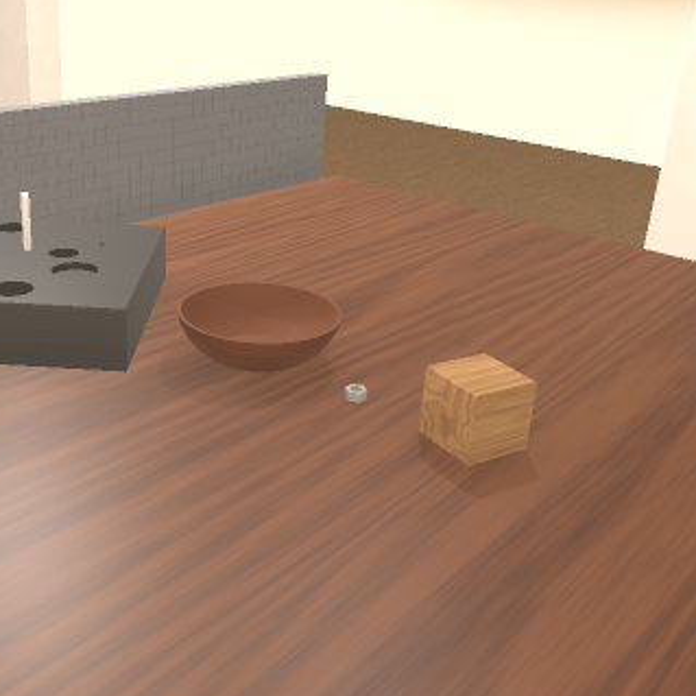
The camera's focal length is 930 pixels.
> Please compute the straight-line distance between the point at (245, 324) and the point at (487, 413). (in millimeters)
226
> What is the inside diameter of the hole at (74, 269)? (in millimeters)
34
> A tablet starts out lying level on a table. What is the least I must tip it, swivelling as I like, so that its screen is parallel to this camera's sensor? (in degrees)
66
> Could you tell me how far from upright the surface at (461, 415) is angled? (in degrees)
0
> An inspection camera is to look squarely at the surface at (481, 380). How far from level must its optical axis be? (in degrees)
90
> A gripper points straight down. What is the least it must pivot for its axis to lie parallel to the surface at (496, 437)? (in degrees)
0
